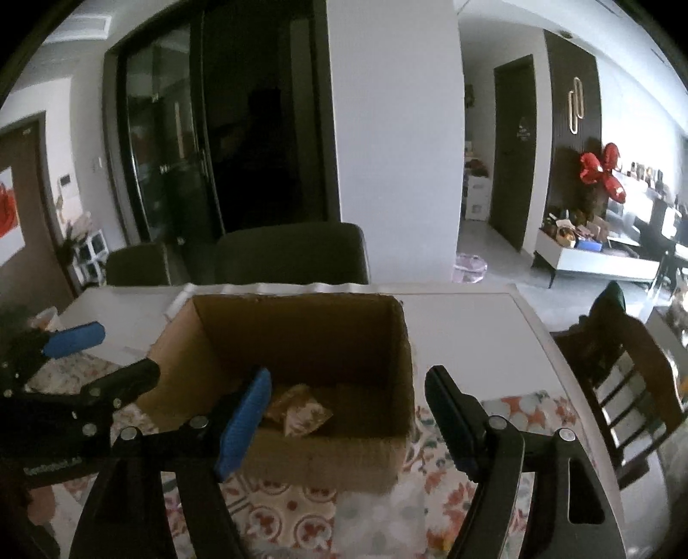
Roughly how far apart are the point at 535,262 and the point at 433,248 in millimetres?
1449

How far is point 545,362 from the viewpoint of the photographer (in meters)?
0.331

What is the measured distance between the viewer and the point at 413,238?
4.221 feet

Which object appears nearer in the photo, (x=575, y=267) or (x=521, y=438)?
(x=521, y=438)

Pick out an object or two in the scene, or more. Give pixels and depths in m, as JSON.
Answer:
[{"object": "cardboard box", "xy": [301, 327], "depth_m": 0.271}]

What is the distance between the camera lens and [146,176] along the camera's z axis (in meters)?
1.240

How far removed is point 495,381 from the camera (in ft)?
1.054

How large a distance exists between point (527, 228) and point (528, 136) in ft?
3.100

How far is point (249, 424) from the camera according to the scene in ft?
0.258

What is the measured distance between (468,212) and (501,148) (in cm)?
96.8

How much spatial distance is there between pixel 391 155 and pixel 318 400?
42.99 inches

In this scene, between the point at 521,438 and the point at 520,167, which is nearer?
the point at 521,438

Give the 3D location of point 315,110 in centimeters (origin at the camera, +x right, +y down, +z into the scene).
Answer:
(-15.9, -89.0, 104.1)

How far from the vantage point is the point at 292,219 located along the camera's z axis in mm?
1462

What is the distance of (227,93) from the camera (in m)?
1.018

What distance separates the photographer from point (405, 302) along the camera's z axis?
491 millimetres

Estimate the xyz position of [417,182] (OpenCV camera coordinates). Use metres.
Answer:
(0.320, -0.529, 1.123)

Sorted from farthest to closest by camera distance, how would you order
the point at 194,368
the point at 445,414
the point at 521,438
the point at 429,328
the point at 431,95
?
the point at 431,95 > the point at 429,328 > the point at 194,368 > the point at 445,414 > the point at 521,438
